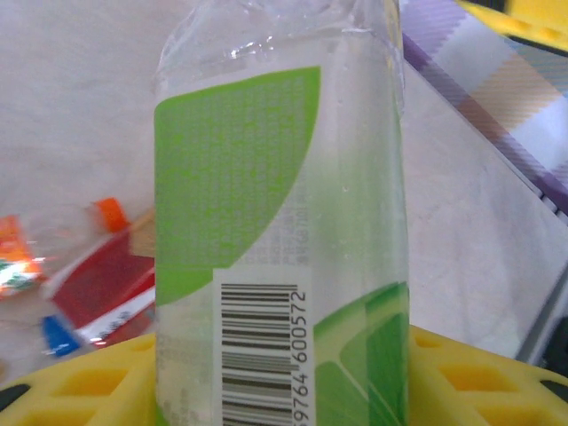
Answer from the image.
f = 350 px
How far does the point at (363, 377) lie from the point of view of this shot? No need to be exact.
Approximately 5 centimetres.
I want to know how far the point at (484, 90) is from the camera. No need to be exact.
Approximately 55 centimetres.
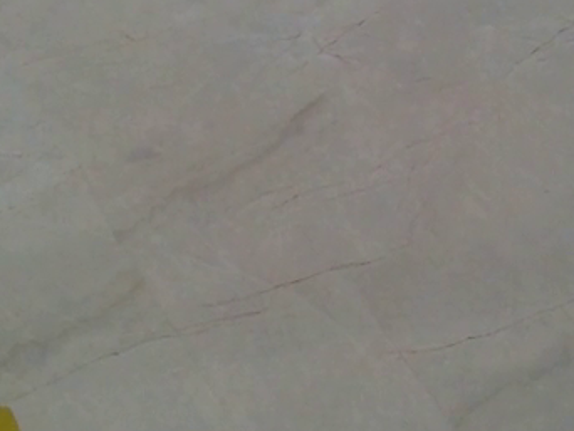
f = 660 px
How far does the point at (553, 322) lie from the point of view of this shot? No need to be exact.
Approximately 20 centimetres.
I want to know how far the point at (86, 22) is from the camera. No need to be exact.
Approximately 30 centimetres.
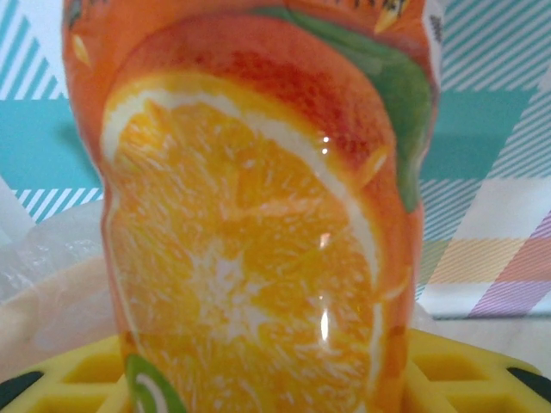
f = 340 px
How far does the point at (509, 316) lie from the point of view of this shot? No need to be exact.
Approximately 48 centimetres.
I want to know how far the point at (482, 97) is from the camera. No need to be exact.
Approximately 25 centimetres.
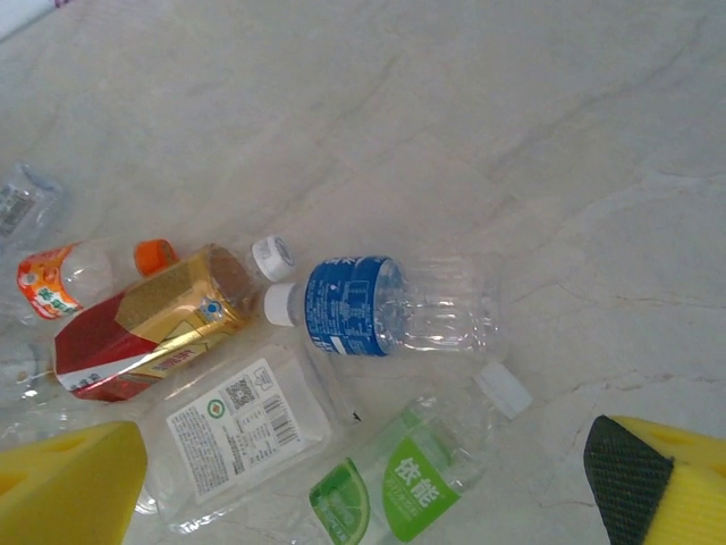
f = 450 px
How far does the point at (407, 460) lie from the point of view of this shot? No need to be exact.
Approximately 24 centimetres.
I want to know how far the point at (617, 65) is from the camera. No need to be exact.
Approximately 31 centimetres.
